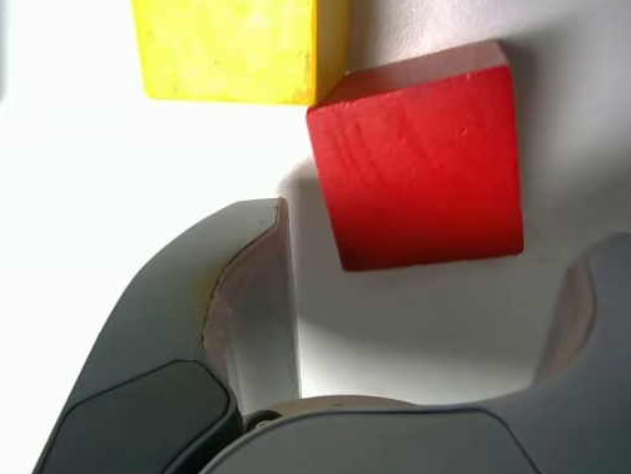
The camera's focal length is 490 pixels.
Query: farther from camera: the small solid yellow cube near (229, 21) or the point at (217, 433)?
Result: the small solid yellow cube near (229, 21)
Query: farther from camera: the point at (98, 375) or the small solid red cube near (418, 163)?
Result: the small solid red cube near (418, 163)
Query: farther from camera: the point at (112, 325) or the point at (447, 163)?
Result: the point at (447, 163)
Query: farther from camera: the point at (219, 258) or the point at (303, 428)?
Result: the point at (219, 258)
Query: what is distance of the point at (281, 58) to the camera
In cm, please. Round it. Write numbers in words.
Result: ten centimetres
